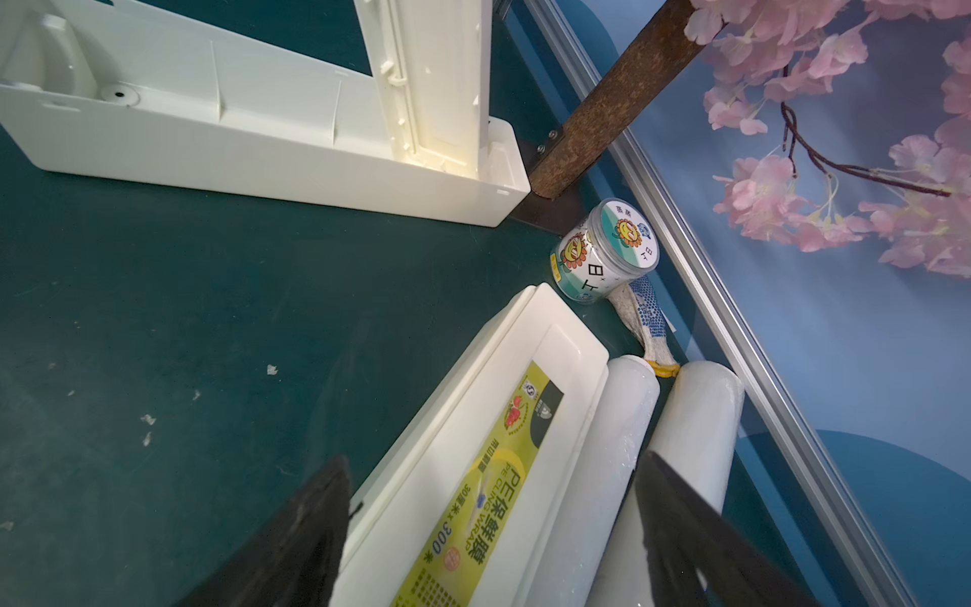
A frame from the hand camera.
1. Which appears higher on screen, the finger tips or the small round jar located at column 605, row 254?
The small round jar located at column 605, row 254.
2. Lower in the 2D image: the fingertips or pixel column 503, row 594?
Pixel column 503, row 594.
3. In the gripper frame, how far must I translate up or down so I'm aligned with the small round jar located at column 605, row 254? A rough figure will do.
Down 4cm.
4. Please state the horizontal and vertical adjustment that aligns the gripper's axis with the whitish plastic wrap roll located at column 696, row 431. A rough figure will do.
Right 21cm, down 18cm.
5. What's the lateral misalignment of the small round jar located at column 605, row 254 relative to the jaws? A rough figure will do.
Right 12cm.
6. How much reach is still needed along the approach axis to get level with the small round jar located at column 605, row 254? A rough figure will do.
26cm.
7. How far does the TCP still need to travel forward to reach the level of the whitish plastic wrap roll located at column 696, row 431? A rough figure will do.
18cm.
